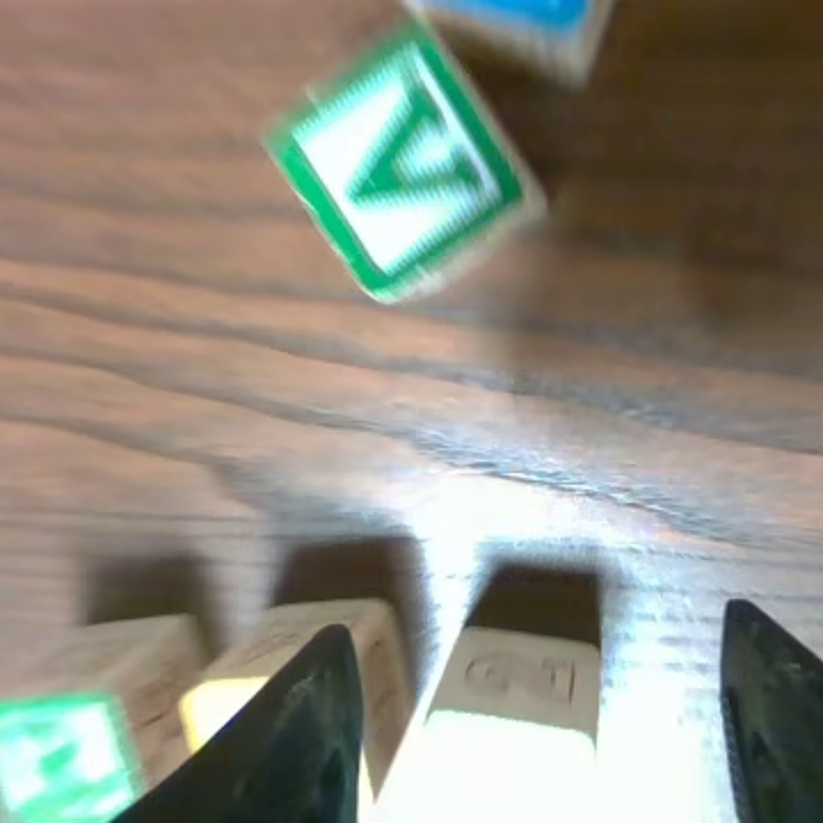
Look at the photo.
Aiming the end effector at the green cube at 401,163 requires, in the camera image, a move up.
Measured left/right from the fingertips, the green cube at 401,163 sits 1.7 cm left.
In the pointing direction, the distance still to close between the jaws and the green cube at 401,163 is 4.2 cm.
